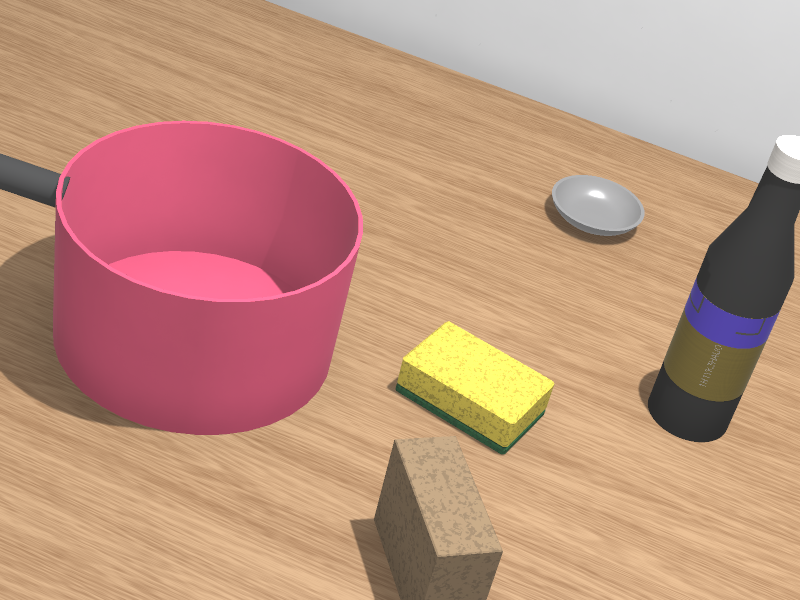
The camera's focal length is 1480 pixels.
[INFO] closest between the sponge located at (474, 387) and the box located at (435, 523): the box
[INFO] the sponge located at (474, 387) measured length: 98 mm
